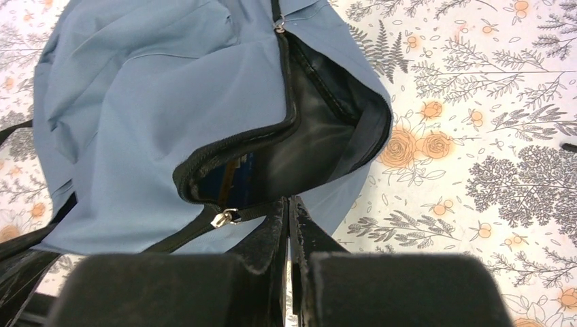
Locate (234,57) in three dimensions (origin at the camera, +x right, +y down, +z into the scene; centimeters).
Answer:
(-4.2, -8.1, 21.6)

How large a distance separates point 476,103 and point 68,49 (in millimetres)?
394

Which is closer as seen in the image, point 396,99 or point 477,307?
point 477,307

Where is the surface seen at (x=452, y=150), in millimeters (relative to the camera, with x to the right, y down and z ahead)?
(170, -18, 308)

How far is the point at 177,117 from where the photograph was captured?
20.1 centimetres

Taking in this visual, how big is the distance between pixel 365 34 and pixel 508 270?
0.290 metres

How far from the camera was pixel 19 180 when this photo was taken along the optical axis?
1.290ft

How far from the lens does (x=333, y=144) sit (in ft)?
0.885

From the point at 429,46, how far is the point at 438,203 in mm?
173

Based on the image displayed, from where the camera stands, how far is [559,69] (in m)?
0.300

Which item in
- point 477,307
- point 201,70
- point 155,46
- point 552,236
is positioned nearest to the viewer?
point 477,307

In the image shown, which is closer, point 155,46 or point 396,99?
point 155,46

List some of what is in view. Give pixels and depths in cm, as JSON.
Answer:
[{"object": "table cover", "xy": [476, 136], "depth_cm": 30.6}]

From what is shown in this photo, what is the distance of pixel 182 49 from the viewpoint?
24.1 centimetres

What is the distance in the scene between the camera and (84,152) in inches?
10.10

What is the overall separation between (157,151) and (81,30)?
153 mm

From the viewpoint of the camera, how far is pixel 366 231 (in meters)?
0.313

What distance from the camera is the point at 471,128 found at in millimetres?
308
